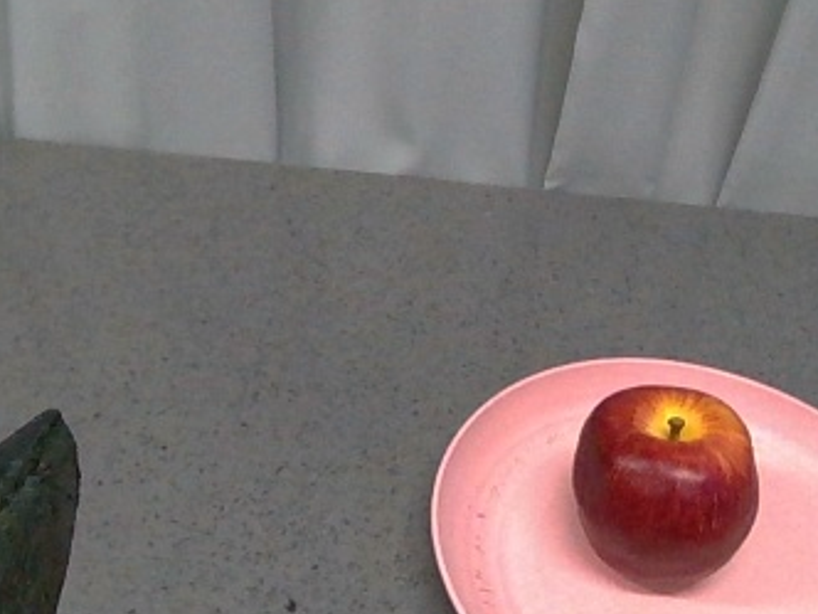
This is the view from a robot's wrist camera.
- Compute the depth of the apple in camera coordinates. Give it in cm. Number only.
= 39.4
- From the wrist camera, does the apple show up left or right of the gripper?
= right
